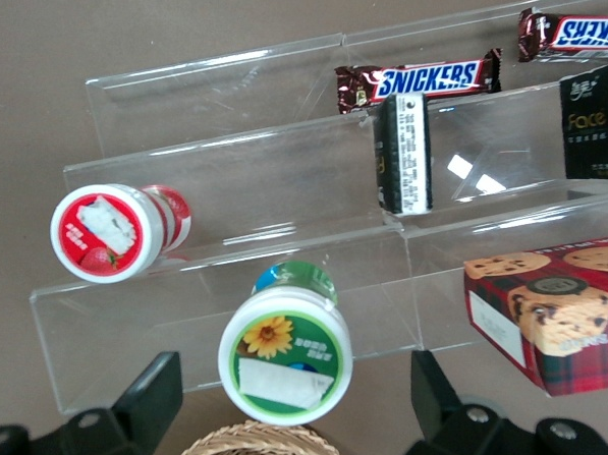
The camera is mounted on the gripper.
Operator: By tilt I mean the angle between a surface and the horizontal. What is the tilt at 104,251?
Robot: 2°
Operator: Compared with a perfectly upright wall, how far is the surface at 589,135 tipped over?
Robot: 4°
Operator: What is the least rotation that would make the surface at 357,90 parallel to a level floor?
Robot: 26°
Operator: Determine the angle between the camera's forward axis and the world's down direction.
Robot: 6°
